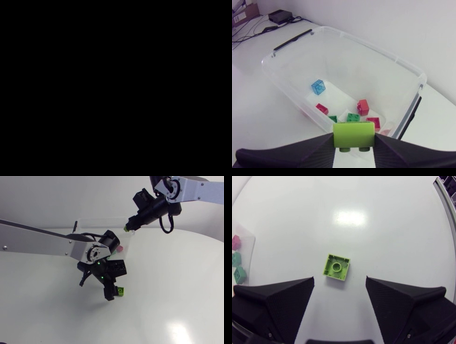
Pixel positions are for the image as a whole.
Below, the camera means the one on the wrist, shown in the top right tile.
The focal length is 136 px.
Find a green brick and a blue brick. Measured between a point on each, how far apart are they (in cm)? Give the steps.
Green brick: at (353, 134), depth ≈ 10.0 cm
Blue brick: at (317, 87), depth ≈ 37.8 cm
Difference in the image plane ≈ 12.5 cm
Depth difference = 37.8 - 10.0 = 27.8 cm
Straight-line distance = √(difference in the image plane² + depth difference²) = √(12.5² + 27.8²) = 30.5 cm
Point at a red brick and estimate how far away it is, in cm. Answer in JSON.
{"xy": [362, 106], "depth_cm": 34.5}
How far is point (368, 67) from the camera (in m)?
0.297
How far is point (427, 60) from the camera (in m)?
0.423
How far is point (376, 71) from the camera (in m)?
0.290
